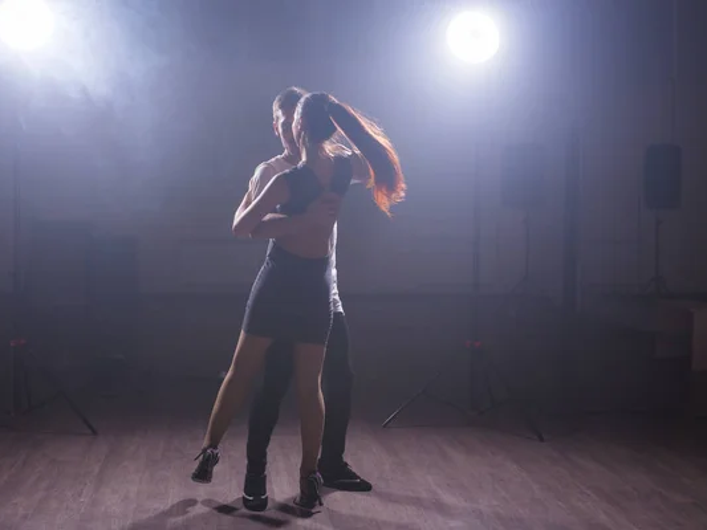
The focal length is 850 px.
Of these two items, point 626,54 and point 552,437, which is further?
point 626,54

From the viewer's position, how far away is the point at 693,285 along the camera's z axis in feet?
22.8

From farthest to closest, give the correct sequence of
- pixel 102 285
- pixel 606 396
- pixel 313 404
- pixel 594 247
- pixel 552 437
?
pixel 594 247 > pixel 102 285 > pixel 606 396 > pixel 552 437 > pixel 313 404

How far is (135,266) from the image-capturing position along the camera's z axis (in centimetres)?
595

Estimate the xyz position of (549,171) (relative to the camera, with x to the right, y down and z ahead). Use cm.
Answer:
(156, -74, 673)

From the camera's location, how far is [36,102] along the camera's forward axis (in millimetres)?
5839

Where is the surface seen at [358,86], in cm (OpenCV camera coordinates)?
(4, -132, 623)

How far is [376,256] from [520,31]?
79.2 inches

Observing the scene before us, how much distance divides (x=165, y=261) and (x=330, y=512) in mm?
3567

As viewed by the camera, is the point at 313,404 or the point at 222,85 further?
the point at 222,85

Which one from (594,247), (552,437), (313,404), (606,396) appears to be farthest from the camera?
(594,247)

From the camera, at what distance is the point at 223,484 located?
3.18 m

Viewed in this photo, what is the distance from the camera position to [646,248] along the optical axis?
687cm

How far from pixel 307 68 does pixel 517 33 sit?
1628 mm

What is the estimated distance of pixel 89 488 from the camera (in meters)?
3.11

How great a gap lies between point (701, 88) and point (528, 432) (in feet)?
14.0

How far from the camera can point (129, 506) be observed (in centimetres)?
291

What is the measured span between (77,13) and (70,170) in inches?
43.0

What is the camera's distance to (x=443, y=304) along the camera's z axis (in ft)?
21.1

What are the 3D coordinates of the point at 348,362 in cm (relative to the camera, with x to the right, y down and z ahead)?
(-2, 37, 318)

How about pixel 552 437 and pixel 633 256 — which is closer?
pixel 552 437

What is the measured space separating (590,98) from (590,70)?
0.24m

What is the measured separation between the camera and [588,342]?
5612 mm
